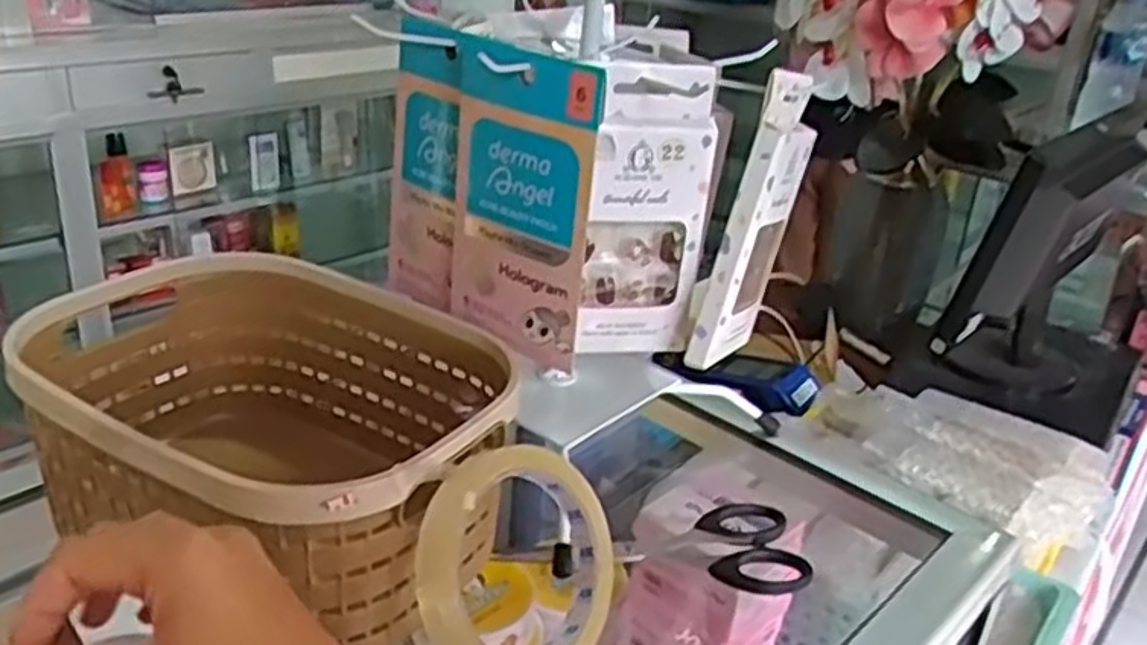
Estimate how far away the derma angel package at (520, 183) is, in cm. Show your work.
Endpoints: (537, 51), (502, 341)
Actual size: about 13.6 cm
Size in the image = sqrt((537 - 502)^2 + (341 - 51)^2) = 292 px
Focal length: about 980 px
Distance from the camera = focal length * actual size / size in the image = 980 * 13.6 / 292 = 45.6 cm
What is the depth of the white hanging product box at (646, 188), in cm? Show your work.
Endpoints: (666, 62), (630, 352)
Actual size: about 13.8 cm
Size in the image = sqrt((666 - 630)^2 + (352 - 62)^2) = 292 px
Distance from the camera = focal length * actual size / size in the image = 980 * 13.8 / 292 = 46.3 cm
